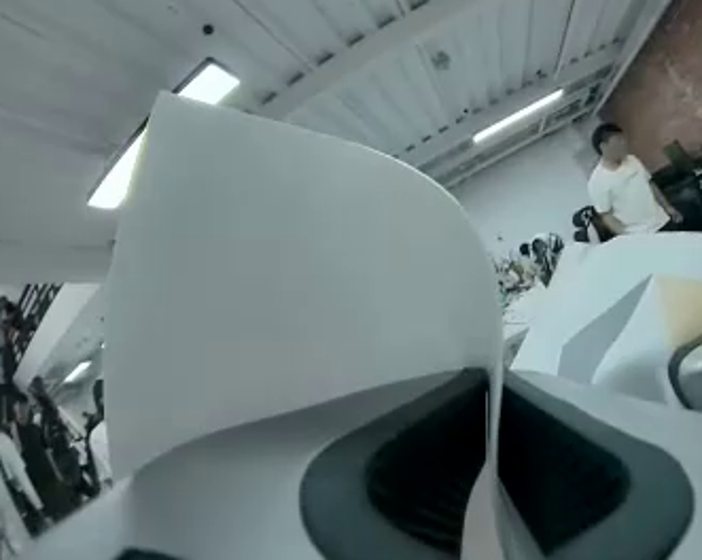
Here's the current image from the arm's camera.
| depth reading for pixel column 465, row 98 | 2.85 m |
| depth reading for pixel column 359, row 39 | 1.77 m |
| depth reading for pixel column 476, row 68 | 2.37 m |
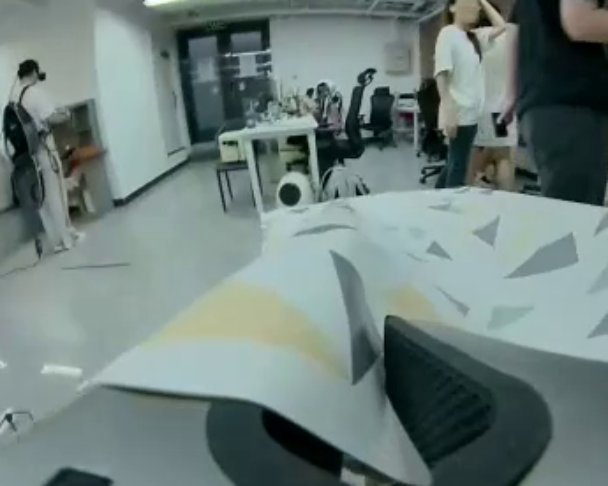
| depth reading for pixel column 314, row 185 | 1.96 m |
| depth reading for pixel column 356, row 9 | 3.44 m |
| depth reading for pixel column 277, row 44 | 3.90 m |
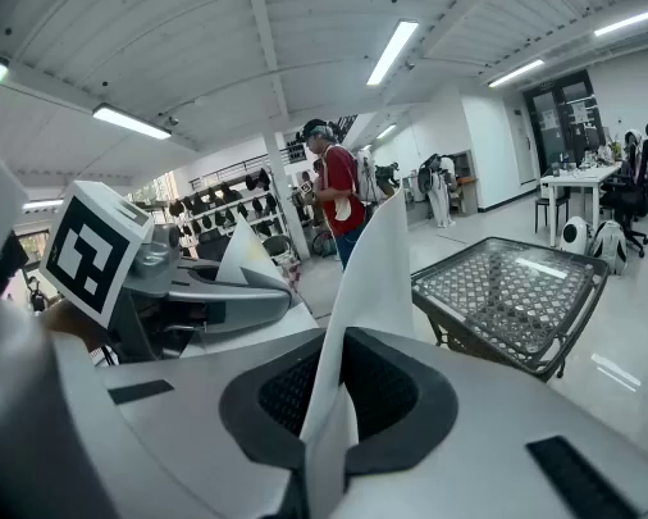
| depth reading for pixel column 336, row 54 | 1.63 m |
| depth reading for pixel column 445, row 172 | 2.71 m |
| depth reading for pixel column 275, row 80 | 1.83 m |
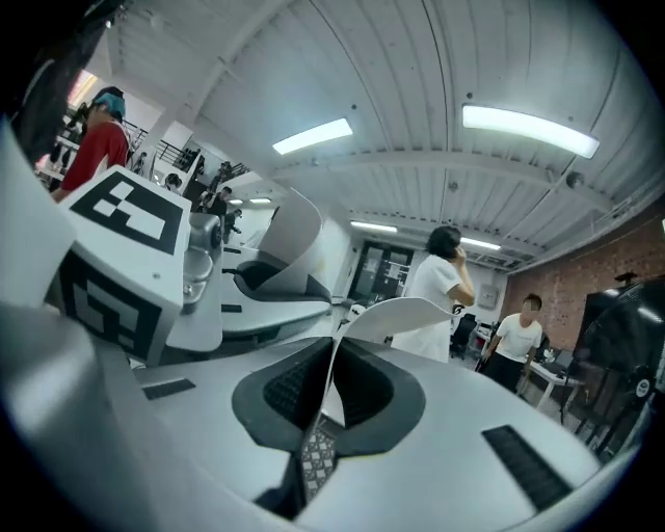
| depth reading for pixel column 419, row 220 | 3.23 m |
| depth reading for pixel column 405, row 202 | 2.82 m |
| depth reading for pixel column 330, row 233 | 3.87 m |
